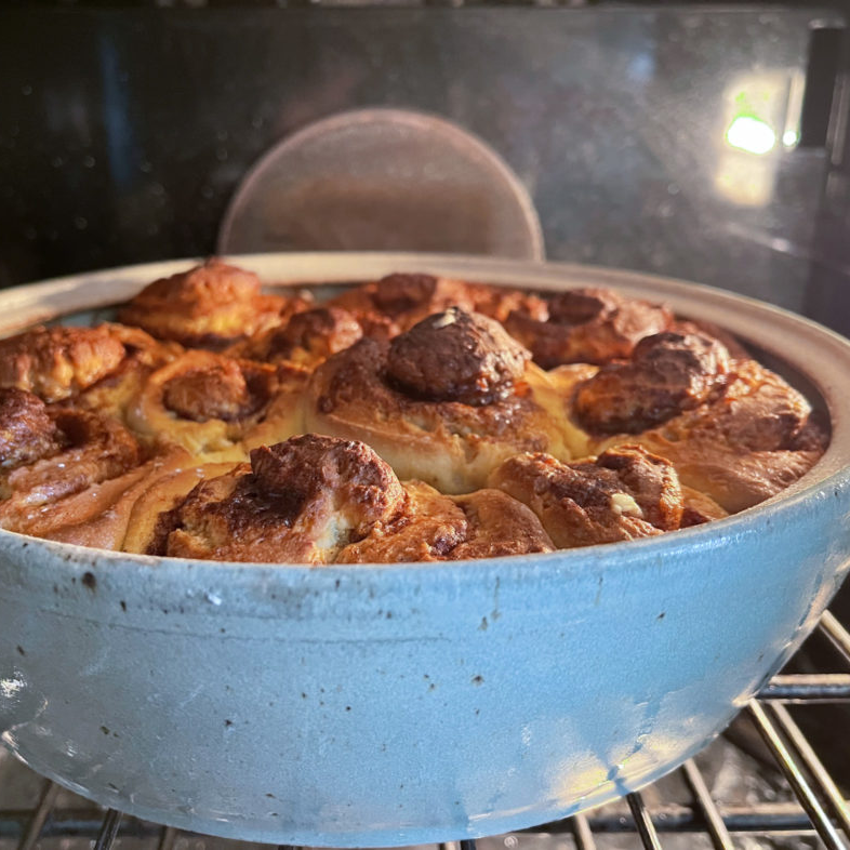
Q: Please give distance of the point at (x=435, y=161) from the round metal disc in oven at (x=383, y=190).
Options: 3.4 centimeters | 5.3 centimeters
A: 3.4 centimeters
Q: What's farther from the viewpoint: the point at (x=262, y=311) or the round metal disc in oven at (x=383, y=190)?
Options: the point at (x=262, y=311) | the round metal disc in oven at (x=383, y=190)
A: the round metal disc in oven at (x=383, y=190)
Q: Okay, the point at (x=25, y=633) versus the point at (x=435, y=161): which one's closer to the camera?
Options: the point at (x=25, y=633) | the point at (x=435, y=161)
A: the point at (x=25, y=633)
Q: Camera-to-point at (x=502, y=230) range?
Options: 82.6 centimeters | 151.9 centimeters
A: 82.6 centimeters
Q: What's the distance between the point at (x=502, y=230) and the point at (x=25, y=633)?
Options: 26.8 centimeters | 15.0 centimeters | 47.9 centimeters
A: 47.9 centimeters
